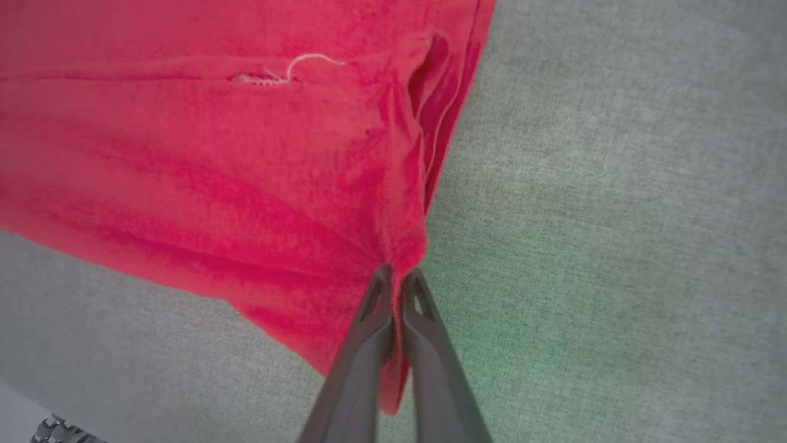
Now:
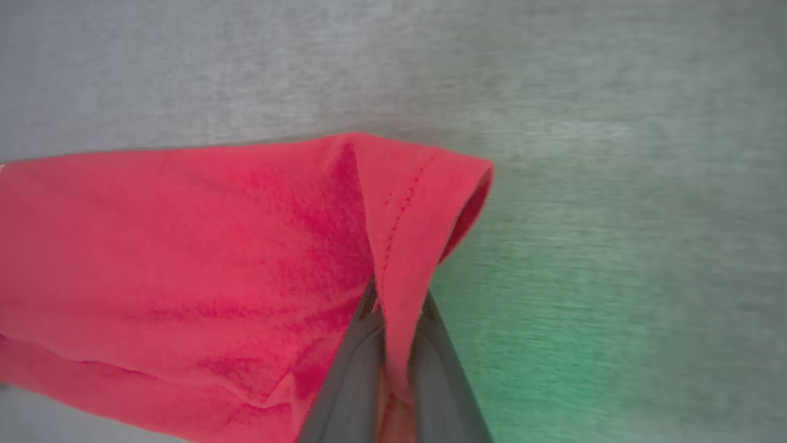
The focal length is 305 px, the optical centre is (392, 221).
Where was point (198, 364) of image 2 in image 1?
[282, 198]
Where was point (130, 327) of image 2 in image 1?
[202, 150]
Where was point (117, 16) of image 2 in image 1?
out of view
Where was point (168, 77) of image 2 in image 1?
out of view
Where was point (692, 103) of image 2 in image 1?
out of view
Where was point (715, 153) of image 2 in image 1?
out of view
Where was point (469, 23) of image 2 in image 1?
out of view
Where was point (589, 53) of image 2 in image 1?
out of view
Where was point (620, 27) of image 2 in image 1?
out of view
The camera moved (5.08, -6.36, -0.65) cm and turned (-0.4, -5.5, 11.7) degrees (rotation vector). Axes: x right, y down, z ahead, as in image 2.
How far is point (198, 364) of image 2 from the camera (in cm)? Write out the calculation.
In image 1: (282, 198)
Lens distortion: small
Without the rotation = (282, 198) rotated by (0.4, 5.5, -11.7) degrees = (311, 216)
Parallax in y = 216 − 364 = -148 px
Pixels from centre = 216 − 221 = -5 px
Depth = (focal length × move down − pixels from centre × move ahead) / parallax = (305 × (-6.36) − (-5) × (-0.65)) / (-148) = (-1939.8 − 3.25) / (-148) = -1943.05 / (-148) = 13.1 cm
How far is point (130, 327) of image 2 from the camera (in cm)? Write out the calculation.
In image 1: (202, 150)
Lens distortion: small
Without the rotation = (202, 150) rotated by (0.4, 5.5, -11.7) degrees = (230, 187)
Parallax in y = 187 − 327 = -140 px
Pixels from centre = 187 − 221 = -34 px
Depth = (focal length × move down − pixels from centre × move ahead) / parallax = (305 × (-6.36) − (-34) × (-0.65)) / (-140) = (-1939.8 − 22.1) / (-140) = -1961.9 / (-140) = 14.0 cm
